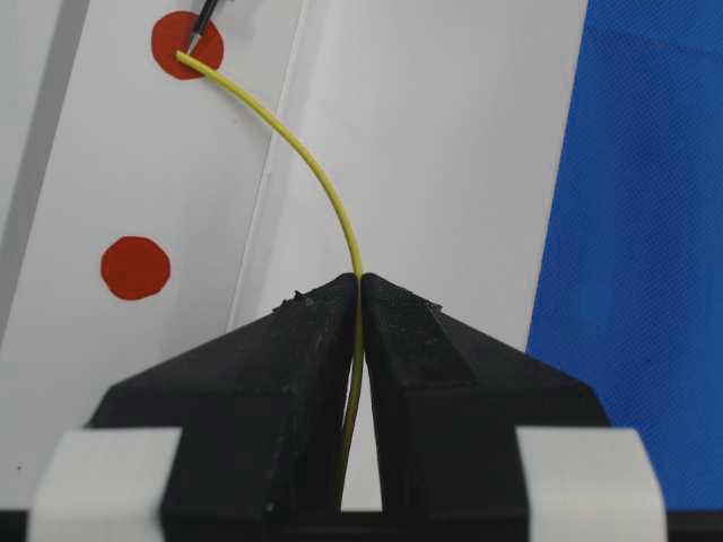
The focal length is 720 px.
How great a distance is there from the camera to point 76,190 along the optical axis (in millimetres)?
181

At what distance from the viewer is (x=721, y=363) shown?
221 mm

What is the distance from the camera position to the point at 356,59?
21.0cm

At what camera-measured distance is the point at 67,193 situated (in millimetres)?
181

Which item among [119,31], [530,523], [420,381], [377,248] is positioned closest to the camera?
[530,523]

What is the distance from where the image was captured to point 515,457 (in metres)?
0.067

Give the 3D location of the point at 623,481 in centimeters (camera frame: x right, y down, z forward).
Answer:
(2.4, 1.9, 6.4)

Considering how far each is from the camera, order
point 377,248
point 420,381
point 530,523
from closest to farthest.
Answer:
point 530,523 < point 420,381 < point 377,248

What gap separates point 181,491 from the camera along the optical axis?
0.207 ft

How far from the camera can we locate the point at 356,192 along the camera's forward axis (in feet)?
0.681

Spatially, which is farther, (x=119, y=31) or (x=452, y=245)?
(x=452, y=245)

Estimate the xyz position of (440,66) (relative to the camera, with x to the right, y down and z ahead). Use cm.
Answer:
(2.7, -5.9, 21.3)

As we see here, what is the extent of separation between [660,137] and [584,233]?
3.9 cm

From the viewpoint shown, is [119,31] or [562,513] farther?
[119,31]

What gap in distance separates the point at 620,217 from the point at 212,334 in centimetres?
12.9

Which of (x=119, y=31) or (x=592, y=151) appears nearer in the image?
(x=119, y=31)

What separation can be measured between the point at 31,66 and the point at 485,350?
0.158m

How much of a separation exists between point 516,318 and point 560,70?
0.251 ft

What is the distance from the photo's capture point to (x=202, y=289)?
184mm

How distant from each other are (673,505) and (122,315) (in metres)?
0.171

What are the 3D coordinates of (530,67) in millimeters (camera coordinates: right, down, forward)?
(55, -60, 216)

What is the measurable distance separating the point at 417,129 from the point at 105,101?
0.284 feet

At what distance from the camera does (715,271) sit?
22.2 cm
